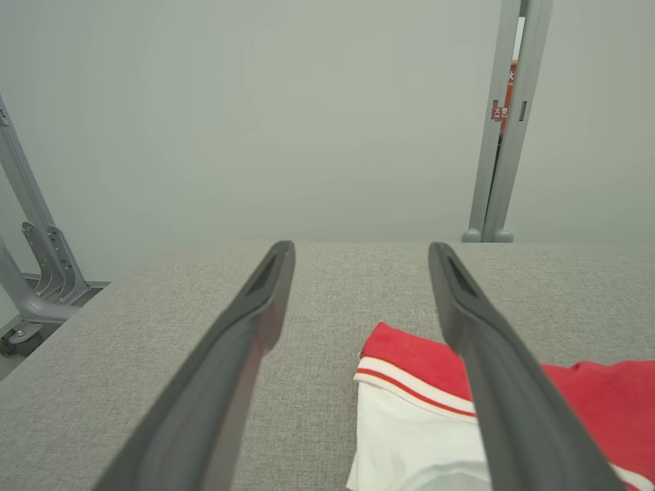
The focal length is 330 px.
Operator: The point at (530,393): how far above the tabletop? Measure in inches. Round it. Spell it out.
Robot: Six inches.
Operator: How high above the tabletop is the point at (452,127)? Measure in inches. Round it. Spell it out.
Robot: Three inches.
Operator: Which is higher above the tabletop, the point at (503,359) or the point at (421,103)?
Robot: The point at (503,359).
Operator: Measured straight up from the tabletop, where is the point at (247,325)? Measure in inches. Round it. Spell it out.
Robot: Six inches.
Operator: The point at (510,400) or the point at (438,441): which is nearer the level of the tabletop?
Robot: The point at (438,441).
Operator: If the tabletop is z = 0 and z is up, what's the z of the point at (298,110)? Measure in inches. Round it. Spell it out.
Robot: Five inches.
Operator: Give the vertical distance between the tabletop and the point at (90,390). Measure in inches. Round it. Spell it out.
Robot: Zero inches.
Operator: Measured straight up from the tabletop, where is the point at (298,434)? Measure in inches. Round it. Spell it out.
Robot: Zero inches.
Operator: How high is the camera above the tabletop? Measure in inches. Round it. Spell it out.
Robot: Eight inches.
